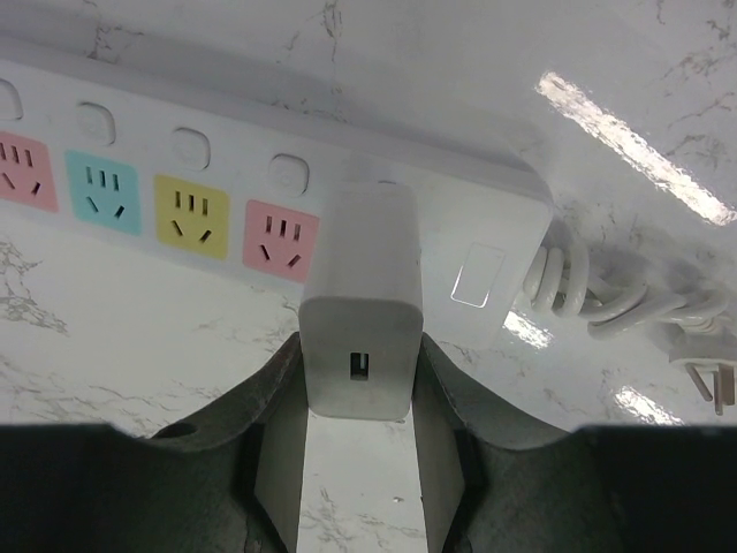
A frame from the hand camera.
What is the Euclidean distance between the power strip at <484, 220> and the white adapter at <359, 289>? Somewhere around 8.1 cm.
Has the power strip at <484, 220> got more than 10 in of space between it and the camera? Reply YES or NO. NO
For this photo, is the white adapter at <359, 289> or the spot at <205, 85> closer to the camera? That's the white adapter at <359, 289>.
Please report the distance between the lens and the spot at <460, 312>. I'd say 19.6 cm.
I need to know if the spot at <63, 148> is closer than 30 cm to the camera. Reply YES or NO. YES
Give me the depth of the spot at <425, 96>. The camera is 18.3 cm from the spot at <425, 96>.
